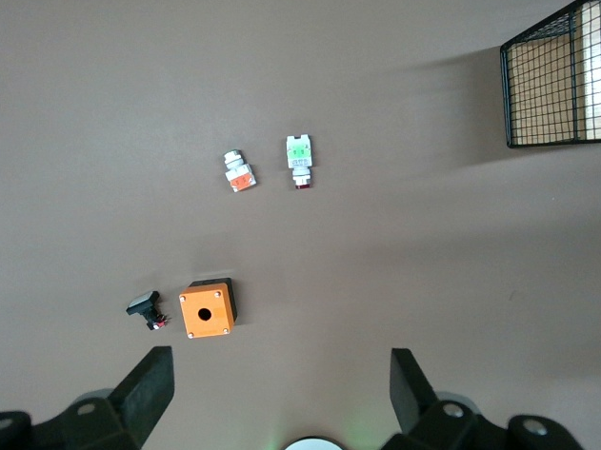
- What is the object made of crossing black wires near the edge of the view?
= A wire mesh basket
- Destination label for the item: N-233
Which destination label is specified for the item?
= N-233
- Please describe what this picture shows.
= Several small electrical-looking components, an orange box with a round hole and part of a black wire basket rest on a plain grey surface, with dark gripper fingers visible at the bottom.
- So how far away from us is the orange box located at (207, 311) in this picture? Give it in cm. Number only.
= 60.0
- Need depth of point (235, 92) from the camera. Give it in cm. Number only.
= 59.0
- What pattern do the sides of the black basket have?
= A grid pattern
